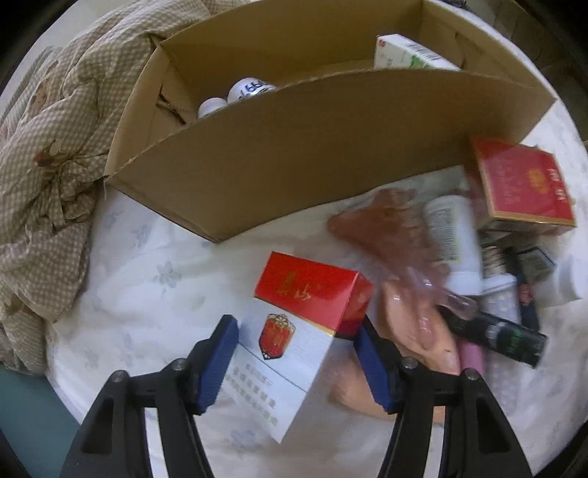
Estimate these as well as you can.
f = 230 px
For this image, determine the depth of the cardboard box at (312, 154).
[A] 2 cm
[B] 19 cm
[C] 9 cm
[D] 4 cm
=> C
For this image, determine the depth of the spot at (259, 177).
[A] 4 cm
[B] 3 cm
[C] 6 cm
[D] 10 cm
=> D
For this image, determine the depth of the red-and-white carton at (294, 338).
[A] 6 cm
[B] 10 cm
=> B
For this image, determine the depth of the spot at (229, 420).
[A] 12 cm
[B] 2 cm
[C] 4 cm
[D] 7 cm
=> A
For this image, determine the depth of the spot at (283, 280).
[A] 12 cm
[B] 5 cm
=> A
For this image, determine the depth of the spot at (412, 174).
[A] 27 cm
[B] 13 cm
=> B
